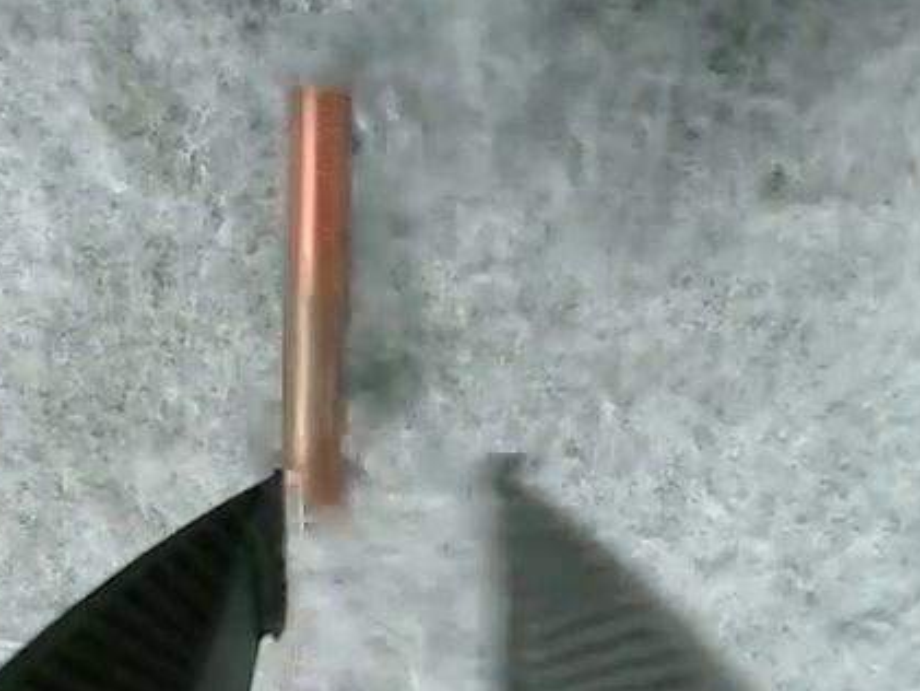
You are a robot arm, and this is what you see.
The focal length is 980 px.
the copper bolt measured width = 1.1 cm
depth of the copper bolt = 15.6 cm
